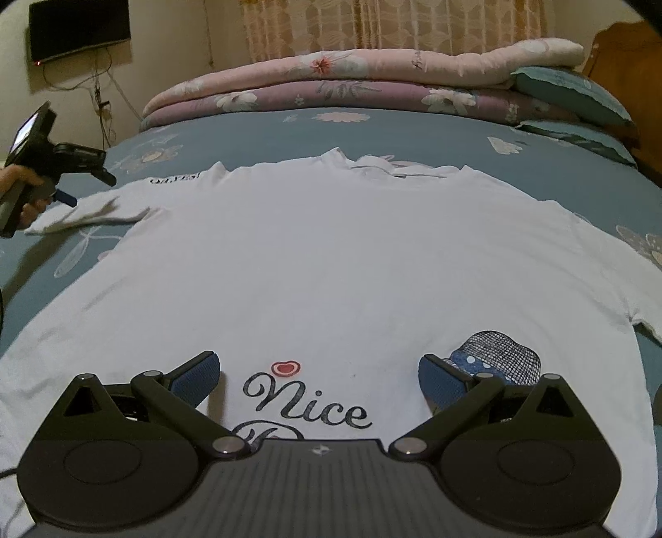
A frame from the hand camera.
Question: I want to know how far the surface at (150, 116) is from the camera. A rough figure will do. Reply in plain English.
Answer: Estimated at 119 centimeters.

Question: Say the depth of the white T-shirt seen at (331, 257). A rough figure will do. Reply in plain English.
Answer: I'd estimate 22 centimeters.

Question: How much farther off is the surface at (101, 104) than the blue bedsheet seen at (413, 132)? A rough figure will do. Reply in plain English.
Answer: Roughly 74 centimeters.

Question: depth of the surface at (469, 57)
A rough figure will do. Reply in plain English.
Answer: The depth is 65 centimeters.

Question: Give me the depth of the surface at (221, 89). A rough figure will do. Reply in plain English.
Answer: About 102 centimeters from the camera.

